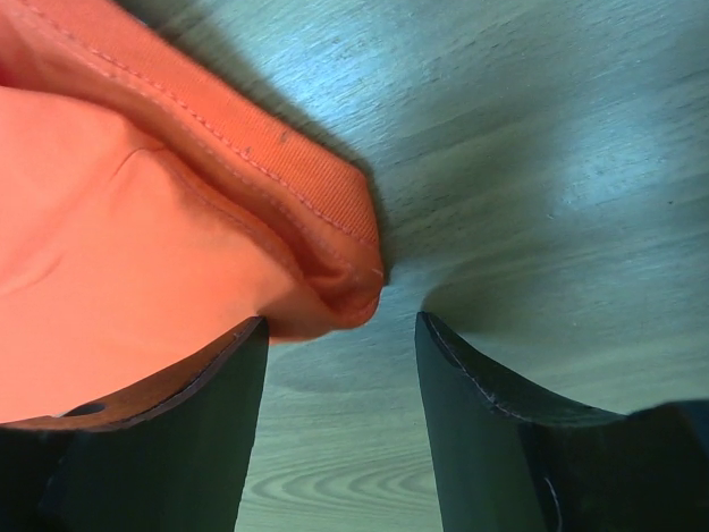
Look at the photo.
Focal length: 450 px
(1) Tell me the distance from the viewpoint to pixel (148,68).
[a] 12.2 centimeters [b] 7.1 centimeters
Solution: a
(2) Tell me the distance from the viewpoint to pixel (638,269).
[a] 11.9 centimeters [b] 4.2 centimeters [c] 20.1 centimeters [d] 7.1 centimeters
Solution: a
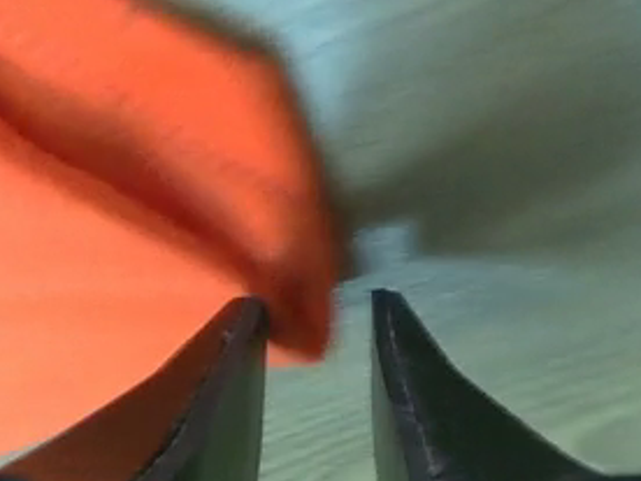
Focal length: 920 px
(3) Tell me the distance from the viewpoint to pixel (42,121).
[a] 27.9 centimeters [b] 14.9 centimeters
Solution: b
(4) Tell me the distance from the viewpoint to pixel (354,70).
[a] 44.4 centimeters [b] 20.8 centimeters [c] 30.4 centimeters [d] 14.3 centimeters
Solution: d
